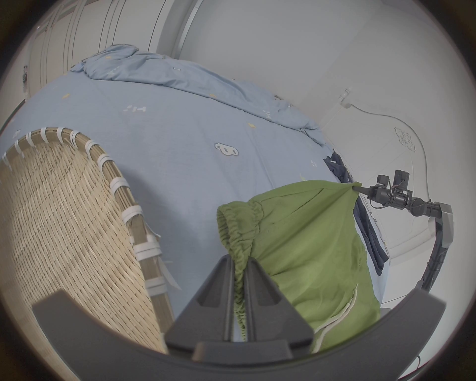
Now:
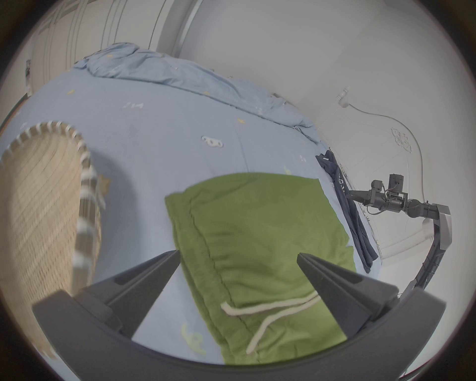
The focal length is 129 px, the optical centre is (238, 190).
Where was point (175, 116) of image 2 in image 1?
[183, 120]
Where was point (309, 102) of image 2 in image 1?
[309, 103]
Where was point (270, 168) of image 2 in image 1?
[288, 176]
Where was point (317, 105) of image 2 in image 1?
[319, 106]
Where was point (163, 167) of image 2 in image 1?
[177, 182]
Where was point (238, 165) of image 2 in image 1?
[258, 175]
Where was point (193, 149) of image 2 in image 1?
[208, 160]
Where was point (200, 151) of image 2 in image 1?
[217, 162]
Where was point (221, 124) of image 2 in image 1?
[233, 130]
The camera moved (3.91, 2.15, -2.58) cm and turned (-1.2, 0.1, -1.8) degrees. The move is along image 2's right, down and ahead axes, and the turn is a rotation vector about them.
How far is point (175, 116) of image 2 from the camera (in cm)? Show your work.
In image 1: (183, 120)
Lens distortion: too large to triangulate
Depth by eye ≈ 26.6 cm
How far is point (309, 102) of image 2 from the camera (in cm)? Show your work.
In image 1: (309, 103)
Lens distortion: too large to triangulate
Depth by eye ≈ 129.0 cm
